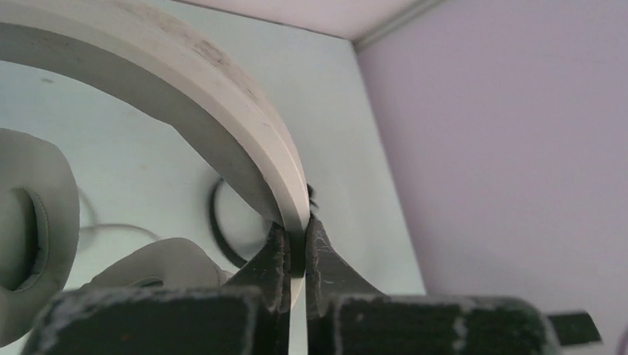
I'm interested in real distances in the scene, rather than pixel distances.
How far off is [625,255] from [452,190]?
0.320 m

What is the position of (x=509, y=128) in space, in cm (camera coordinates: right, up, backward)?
(39.9, 10.0, -72.9)

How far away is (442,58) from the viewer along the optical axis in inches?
31.08

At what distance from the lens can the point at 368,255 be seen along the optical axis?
28.31 inches

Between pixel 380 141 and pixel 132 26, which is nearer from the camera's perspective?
pixel 132 26

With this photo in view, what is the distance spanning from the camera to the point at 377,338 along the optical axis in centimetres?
3.2

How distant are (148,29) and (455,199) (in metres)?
0.819

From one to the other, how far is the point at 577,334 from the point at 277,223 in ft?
0.838

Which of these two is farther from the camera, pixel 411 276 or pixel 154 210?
pixel 411 276

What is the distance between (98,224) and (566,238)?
0.800m

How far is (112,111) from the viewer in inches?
16.65

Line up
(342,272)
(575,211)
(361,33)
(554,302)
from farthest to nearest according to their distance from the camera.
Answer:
(361,33), (554,302), (575,211), (342,272)

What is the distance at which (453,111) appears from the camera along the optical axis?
79.4 centimetres

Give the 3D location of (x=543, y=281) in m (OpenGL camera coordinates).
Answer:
(0.473, -0.216, -0.730)

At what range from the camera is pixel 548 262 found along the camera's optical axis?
71.9cm

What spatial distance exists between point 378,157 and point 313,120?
0.730 ft

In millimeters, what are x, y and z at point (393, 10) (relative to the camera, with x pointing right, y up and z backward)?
(177, 374, -796)

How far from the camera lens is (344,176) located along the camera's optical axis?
0.726 meters

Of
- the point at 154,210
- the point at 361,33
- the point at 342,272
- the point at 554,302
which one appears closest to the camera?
the point at 342,272

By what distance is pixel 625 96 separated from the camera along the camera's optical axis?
2.008 ft

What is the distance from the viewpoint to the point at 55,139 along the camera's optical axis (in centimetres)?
37.1

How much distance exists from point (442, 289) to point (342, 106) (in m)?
0.506

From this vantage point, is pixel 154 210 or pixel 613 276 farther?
pixel 613 276
